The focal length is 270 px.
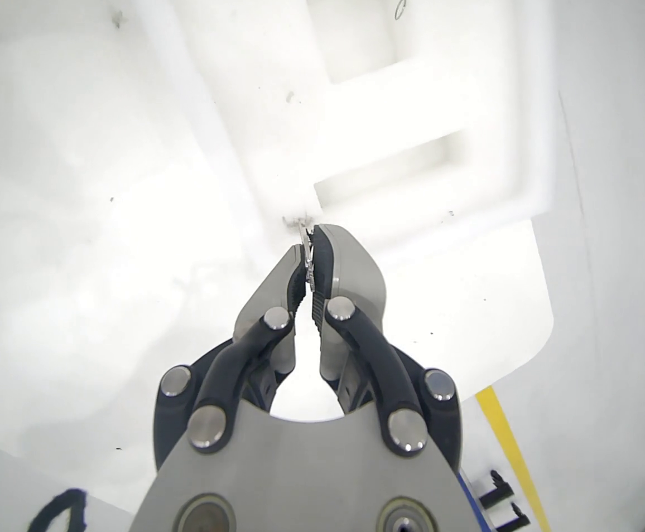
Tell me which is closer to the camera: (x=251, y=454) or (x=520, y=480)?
(x=251, y=454)

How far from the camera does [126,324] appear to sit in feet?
0.698

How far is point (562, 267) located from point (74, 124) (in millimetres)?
1526

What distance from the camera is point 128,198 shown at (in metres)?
0.169

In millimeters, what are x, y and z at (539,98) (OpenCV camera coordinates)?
(133, -101, 148)

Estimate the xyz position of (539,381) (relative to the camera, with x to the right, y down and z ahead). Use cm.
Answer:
(120.0, 64.6, 147.4)

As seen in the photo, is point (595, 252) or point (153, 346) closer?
point (153, 346)

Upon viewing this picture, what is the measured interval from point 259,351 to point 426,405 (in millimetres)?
46

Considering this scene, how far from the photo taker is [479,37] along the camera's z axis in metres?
0.129

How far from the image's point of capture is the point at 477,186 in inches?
6.84

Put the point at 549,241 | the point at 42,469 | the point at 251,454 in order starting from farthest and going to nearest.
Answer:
1. the point at 549,241
2. the point at 42,469
3. the point at 251,454

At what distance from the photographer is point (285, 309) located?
92 mm

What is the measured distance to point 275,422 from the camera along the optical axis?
0.202ft

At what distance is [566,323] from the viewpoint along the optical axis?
1286mm

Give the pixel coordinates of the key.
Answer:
(304,233)

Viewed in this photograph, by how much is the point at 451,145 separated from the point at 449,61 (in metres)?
0.047

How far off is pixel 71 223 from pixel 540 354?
5.978 ft

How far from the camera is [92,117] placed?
0.144 meters
